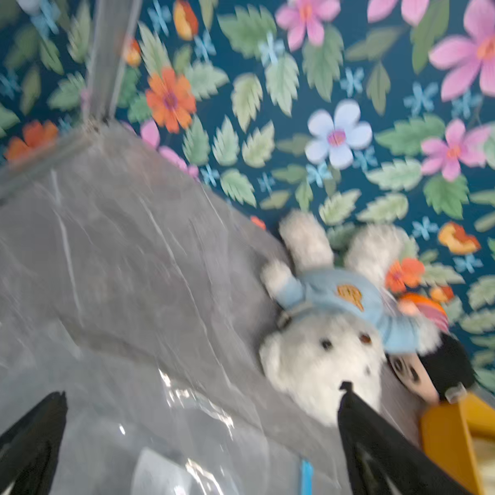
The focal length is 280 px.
Prompt: Compute the lateral displacement of the blue shirt near (329, 291) from the center of the fingertips. In mm, please.
Response: 166 millimeters to the right

Prompt: Tell me whether the jaws would still fall short of the blue shirt near (329, 291) once pushed 180 millimeters along their axis.
Response: yes

